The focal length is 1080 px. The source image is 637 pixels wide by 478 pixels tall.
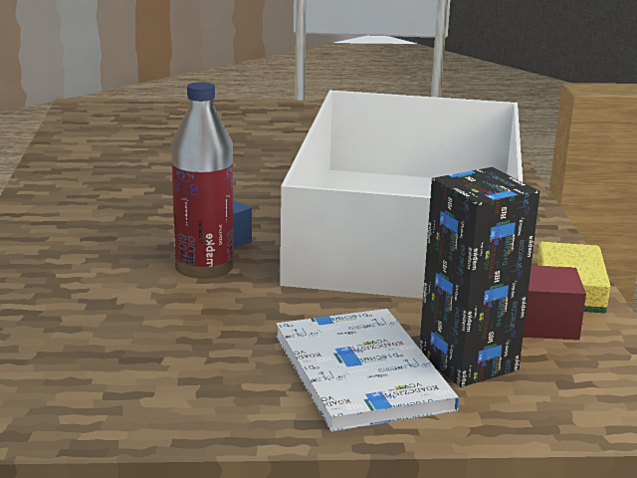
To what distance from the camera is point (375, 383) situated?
3.288 ft

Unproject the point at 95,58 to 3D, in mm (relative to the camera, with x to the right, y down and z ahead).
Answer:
(-975, -788, 4711)

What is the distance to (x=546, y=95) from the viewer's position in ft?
16.121

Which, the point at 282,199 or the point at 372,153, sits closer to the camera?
the point at 282,199

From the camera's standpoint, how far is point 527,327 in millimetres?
1118

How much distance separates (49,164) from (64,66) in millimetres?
3202

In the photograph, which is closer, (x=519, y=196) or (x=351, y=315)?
(x=519, y=196)

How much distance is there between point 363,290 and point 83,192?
18.26 inches

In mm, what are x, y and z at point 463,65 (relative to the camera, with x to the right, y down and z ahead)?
(719, -862, 5361)

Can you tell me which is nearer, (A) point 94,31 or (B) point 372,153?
(B) point 372,153

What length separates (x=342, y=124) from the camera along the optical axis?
5.007 ft

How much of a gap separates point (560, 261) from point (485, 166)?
33.2 cm

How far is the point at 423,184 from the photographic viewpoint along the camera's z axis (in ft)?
4.961

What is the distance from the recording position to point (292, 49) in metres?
5.523

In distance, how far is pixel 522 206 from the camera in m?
0.980

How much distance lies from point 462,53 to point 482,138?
415.3 centimetres

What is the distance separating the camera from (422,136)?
1516mm
